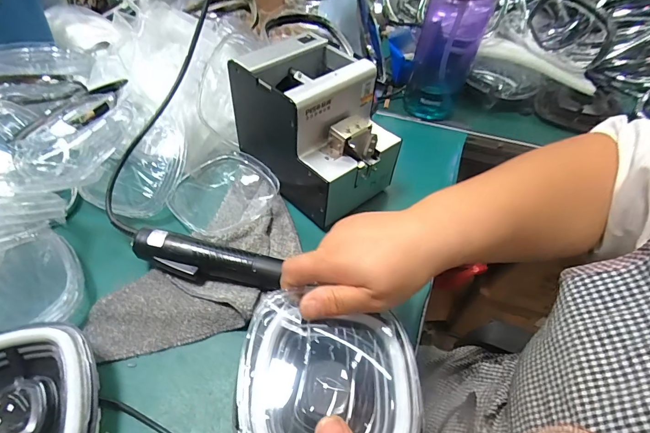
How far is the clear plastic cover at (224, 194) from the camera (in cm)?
46.2
